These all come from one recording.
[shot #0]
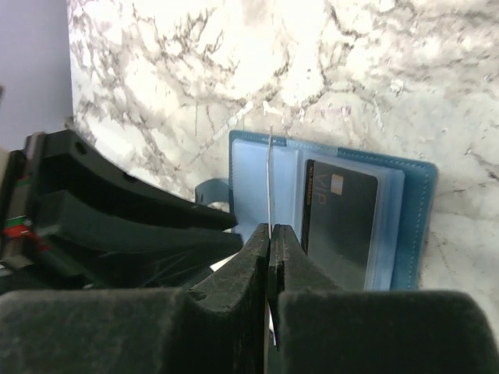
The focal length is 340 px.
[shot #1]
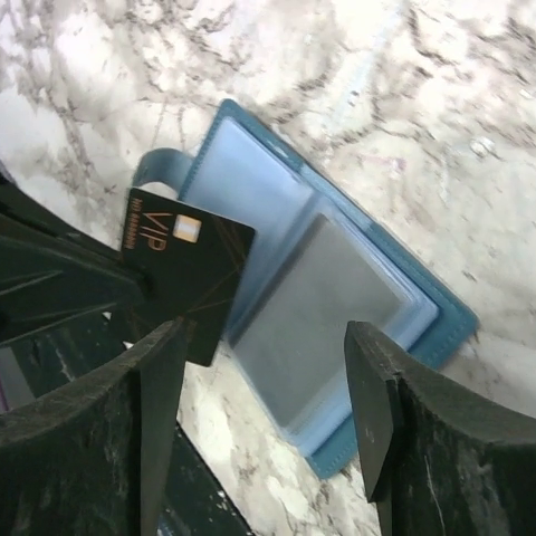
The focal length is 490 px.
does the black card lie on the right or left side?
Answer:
left
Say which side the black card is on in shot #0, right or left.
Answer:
right
